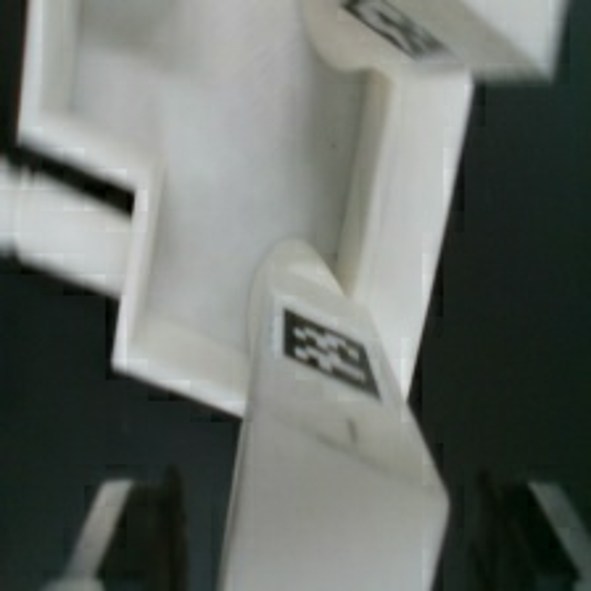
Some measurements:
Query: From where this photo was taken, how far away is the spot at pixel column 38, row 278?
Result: about 14.1 cm
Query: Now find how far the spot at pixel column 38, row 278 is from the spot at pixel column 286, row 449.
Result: about 11.7 cm
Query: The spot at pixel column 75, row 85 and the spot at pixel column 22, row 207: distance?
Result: about 2.8 cm
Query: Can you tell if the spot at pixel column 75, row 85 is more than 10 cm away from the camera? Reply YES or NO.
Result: YES
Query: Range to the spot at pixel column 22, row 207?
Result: about 12.3 cm
